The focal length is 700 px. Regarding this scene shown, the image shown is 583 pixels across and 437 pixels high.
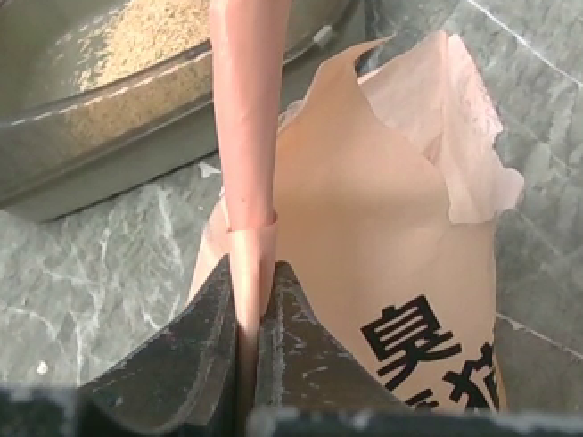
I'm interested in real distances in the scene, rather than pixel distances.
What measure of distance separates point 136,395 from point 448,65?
0.625 feet

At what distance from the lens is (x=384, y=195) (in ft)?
0.569

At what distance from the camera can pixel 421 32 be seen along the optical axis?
18.41 inches

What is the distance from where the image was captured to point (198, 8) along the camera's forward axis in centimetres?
58.0

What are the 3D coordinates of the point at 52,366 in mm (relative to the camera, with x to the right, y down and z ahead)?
(-163, 101, 479)

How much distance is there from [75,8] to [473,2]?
0.380 metres

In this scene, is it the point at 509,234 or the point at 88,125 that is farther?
the point at 88,125

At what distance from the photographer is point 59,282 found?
51.6cm

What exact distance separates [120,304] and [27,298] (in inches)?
3.70

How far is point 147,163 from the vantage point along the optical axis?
19.31 inches

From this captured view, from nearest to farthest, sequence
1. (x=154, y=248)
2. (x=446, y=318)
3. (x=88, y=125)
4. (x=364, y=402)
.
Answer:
1. (x=364, y=402)
2. (x=446, y=318)
3. (x=88, y=125)
4. (x=154, y=248)

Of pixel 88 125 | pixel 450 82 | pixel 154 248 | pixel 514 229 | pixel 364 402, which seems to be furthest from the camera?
pixel 154 248

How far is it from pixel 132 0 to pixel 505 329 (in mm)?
464

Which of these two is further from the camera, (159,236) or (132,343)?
(159,236)

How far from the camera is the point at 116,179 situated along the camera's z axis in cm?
50.1

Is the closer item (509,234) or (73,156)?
(509,234)

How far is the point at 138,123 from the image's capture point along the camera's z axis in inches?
17.71

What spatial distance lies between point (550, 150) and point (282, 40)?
0.302 metres

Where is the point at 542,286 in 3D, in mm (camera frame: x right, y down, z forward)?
(126, 34, 350)

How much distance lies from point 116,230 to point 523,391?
1.012 ft

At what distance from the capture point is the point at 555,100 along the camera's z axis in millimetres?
396

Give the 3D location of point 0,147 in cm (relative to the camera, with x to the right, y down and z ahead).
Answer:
(-19.5, -4.8, 46.6)

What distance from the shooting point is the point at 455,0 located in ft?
1.534
